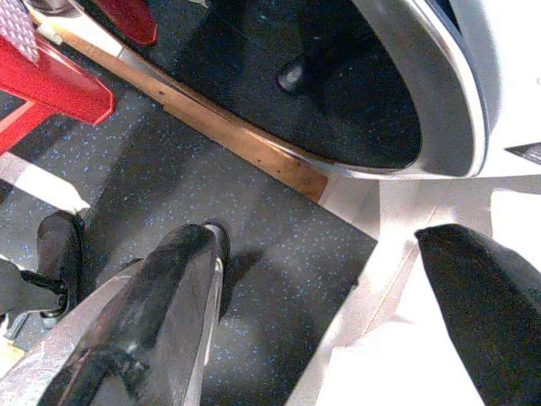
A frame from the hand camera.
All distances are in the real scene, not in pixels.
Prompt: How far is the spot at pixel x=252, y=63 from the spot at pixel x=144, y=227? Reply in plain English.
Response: Straight-line distance, the spot at pixel x=252, y=63 to the spot at pixel x=144, y=227: 35.1 cm.

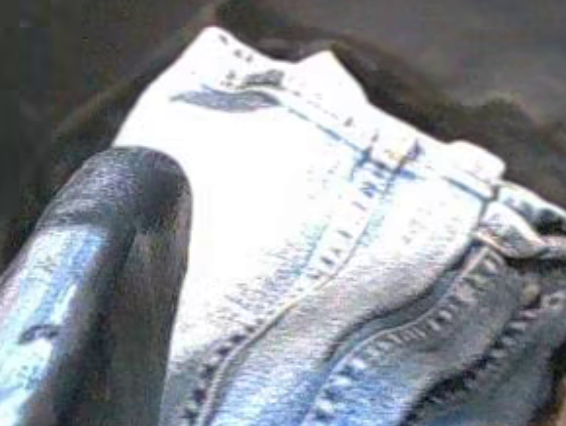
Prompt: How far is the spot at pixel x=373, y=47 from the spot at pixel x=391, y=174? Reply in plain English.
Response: Straight-line distance, the spot at pixel x=373, y=47 to the spot at pixel x=391, y=174: 5.1 cm.

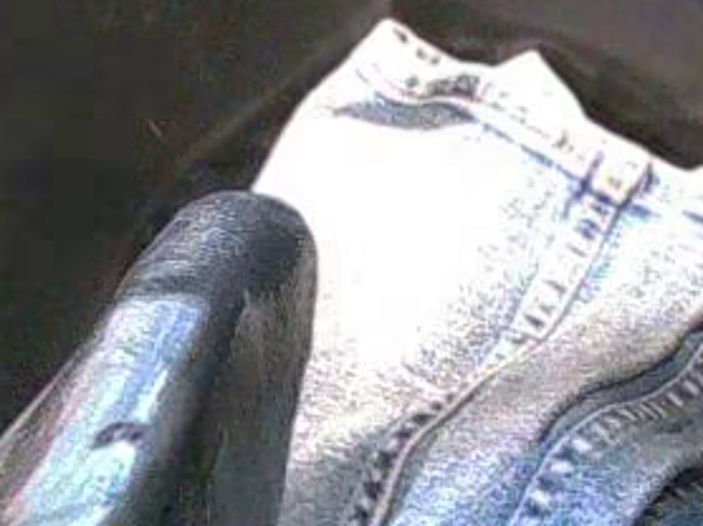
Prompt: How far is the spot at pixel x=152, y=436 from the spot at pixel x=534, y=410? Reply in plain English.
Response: Straight-line distance, the spot at pixel x=152, y=436 to the spot at pixel x=534, y=410: 22.0 cm.

